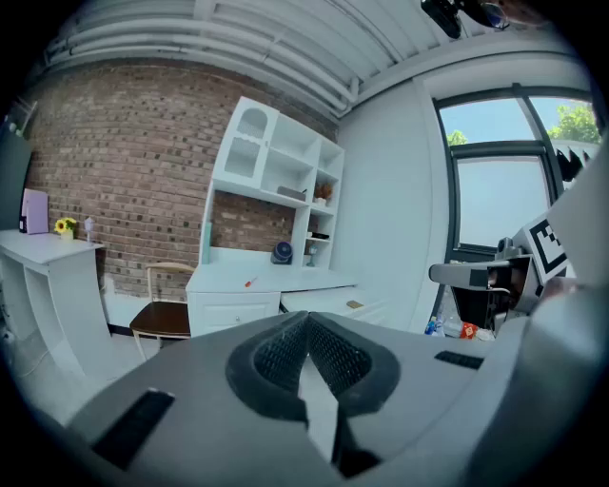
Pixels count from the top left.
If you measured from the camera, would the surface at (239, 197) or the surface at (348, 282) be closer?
the surface at (348, 282)
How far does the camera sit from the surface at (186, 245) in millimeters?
That's 908 millimeters.
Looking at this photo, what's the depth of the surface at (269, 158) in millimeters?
It's 1025 millimeters away.
